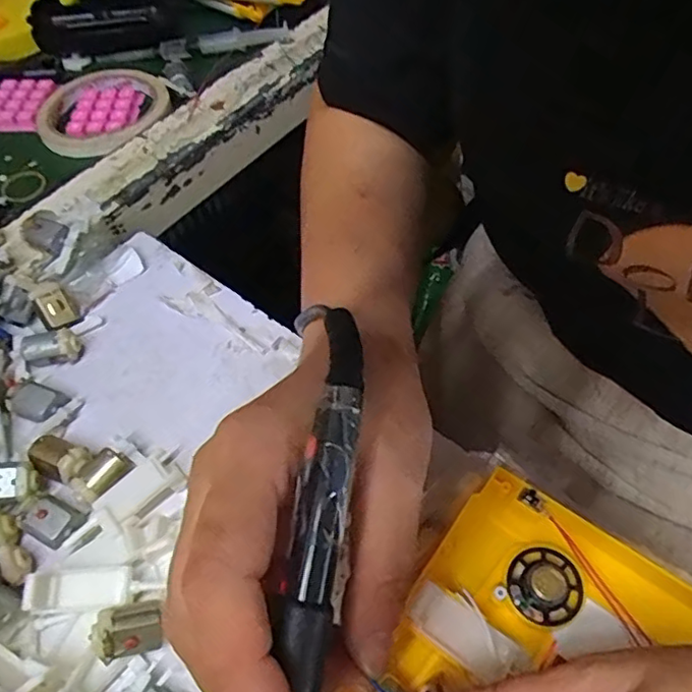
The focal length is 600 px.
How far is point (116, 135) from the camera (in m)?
0.451
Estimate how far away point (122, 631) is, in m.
0.240
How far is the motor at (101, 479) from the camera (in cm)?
29.3
